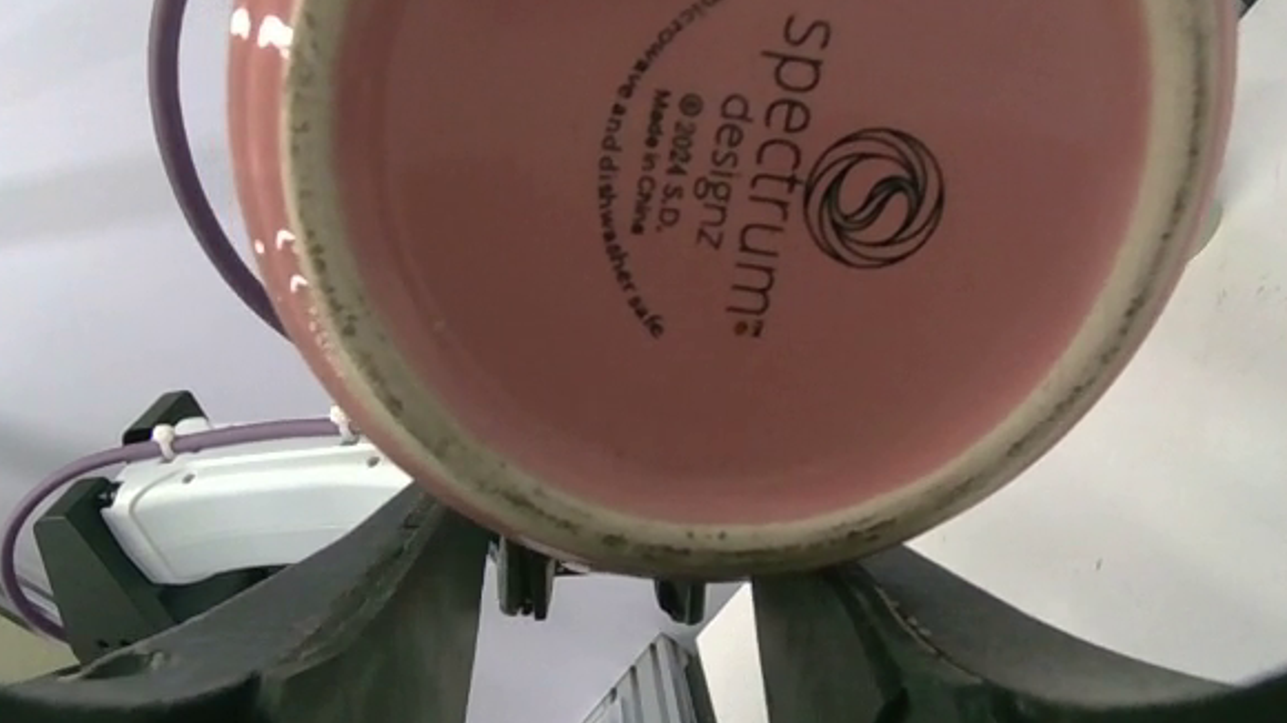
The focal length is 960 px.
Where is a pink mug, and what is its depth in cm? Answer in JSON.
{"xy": [731, 100], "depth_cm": 8.0}
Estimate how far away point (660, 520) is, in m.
0.09
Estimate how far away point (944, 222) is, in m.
0.09
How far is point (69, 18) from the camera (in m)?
0.71
